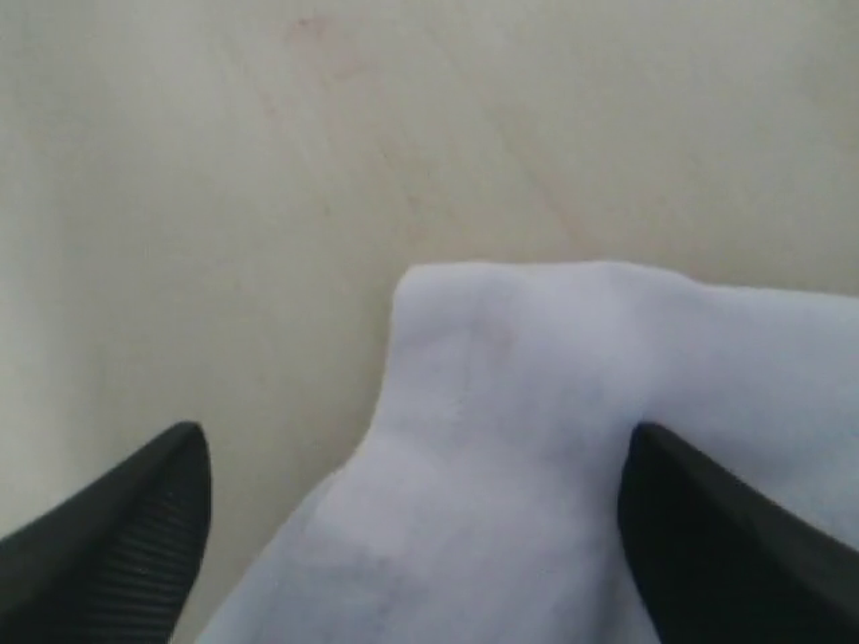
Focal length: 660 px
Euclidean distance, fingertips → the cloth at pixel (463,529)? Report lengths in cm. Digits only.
1.4

